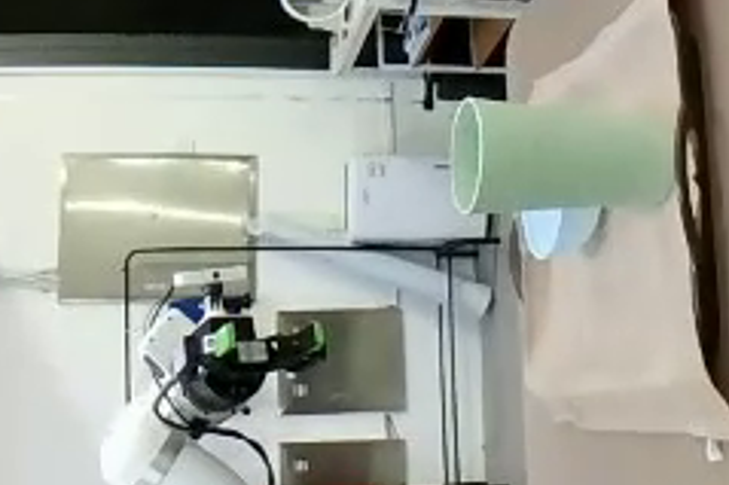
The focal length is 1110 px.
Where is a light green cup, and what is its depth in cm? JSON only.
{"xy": [556, 154], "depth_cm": 79.2}
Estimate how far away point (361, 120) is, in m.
4.315
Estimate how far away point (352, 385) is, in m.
4.351
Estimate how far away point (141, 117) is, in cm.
408.8
